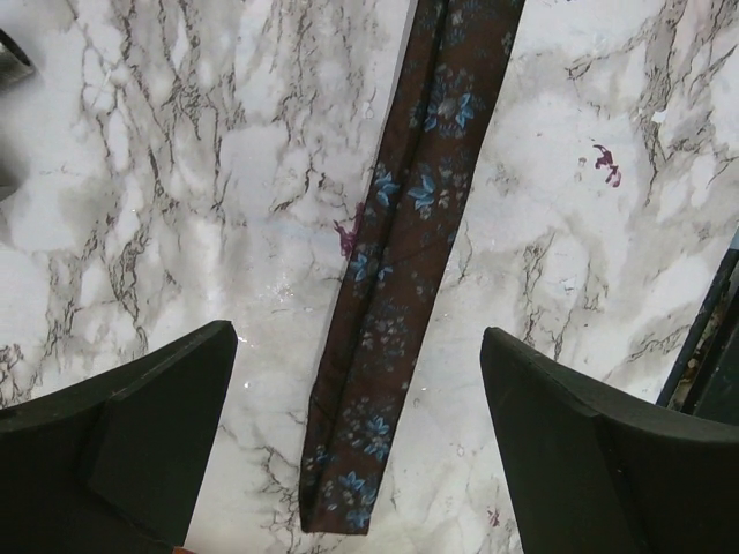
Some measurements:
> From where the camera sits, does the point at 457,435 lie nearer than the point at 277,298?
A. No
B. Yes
A
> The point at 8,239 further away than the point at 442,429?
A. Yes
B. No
B
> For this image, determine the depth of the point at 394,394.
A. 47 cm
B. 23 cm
B
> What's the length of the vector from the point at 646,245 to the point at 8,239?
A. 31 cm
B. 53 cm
A
